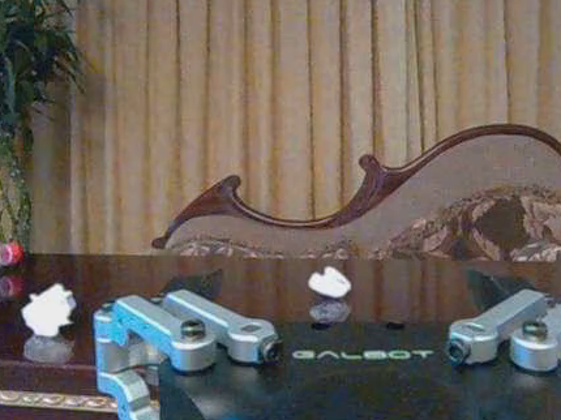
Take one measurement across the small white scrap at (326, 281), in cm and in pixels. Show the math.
Physical size ≈ 4.8 cm
Edges: (312, 274), (347, 291)
Apparent size = √((347 − 312)² + (291 − 274)²) = 39 px
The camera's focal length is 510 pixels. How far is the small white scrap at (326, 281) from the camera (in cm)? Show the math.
Depth = focal length × physical size ÷ apparent size = 510 × 4.8 ÷ 39 = 62.8 cm
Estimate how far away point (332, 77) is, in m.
2.55
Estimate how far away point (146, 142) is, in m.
2.72
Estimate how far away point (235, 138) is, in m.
2.63
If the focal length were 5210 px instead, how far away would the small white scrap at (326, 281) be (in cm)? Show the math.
Depth = focal length × physical size ÷ apparent size = 5210 × 4.8 ÷ 39 = 641.2 cm
